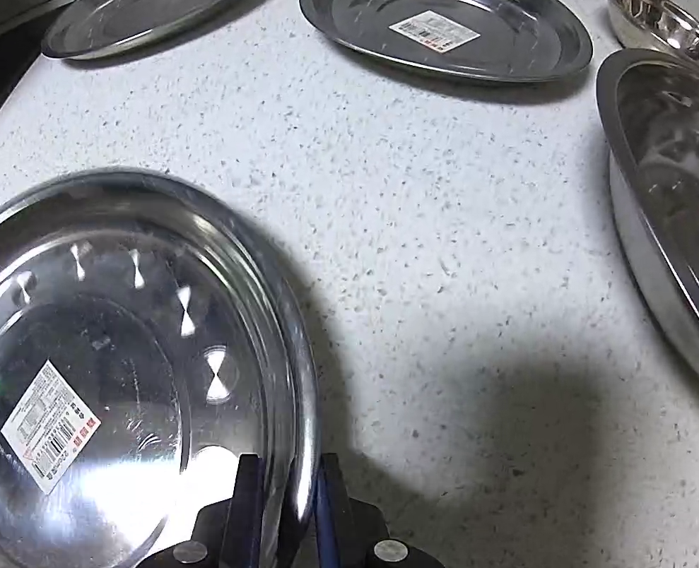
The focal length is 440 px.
Tell me how far it is between the spot at <554, 331> and the spot at <569, 396>. Report lengths in mm.
=> 25mm
Tell me how far it is between the spot at <648, 287> and the spot at <479, 526>. Report lengths in mm.
=> 114mm
Tell me how far it is between the spot at <591, 492> and the spot at <512, 121>. Report lengths in mm.
=> 170mm
Guess how far the spot at <554, 331> is from the lens. Report lengths in mm.
=> 152mm
